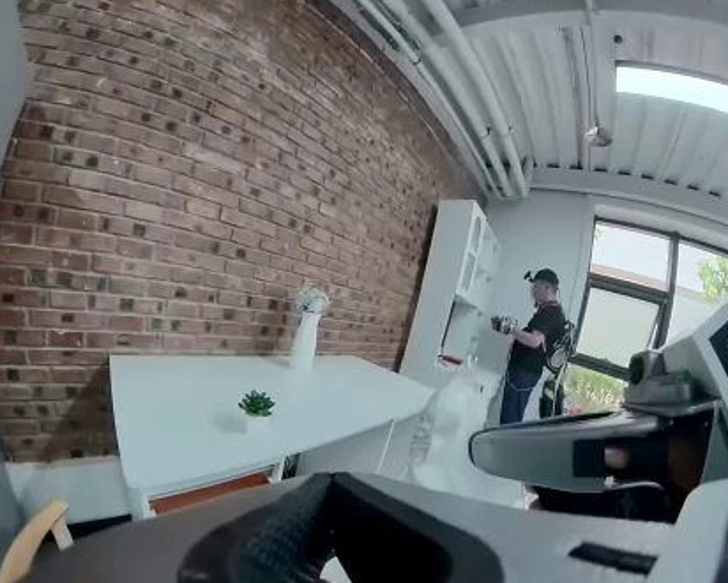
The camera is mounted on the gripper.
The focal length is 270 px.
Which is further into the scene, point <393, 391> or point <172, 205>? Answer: point <393, 391>
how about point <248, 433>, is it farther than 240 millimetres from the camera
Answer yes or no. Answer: yes
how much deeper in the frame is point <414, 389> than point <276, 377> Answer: about 292 millimetres
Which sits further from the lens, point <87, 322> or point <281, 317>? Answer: point <281, 317>
